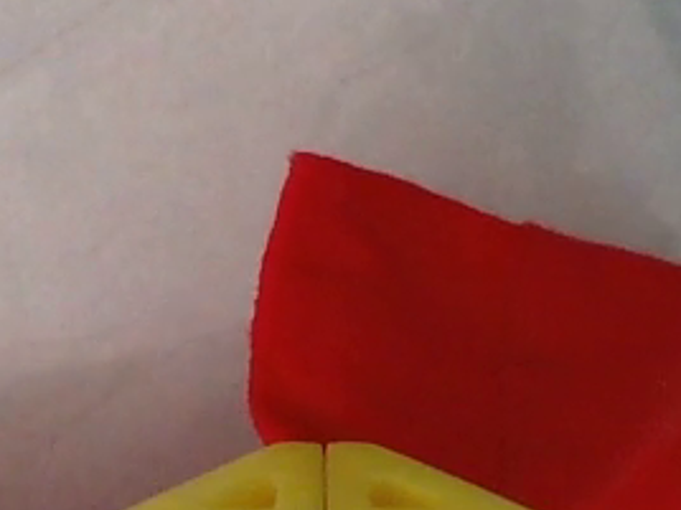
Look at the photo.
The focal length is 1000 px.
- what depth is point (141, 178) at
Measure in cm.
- 17cm
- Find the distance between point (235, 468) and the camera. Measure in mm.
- 87mm
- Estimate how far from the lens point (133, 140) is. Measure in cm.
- 17cm
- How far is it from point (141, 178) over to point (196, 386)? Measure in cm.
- 4cm
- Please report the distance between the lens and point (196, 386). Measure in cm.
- 17cm
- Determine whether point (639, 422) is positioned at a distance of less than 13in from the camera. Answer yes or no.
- Yes
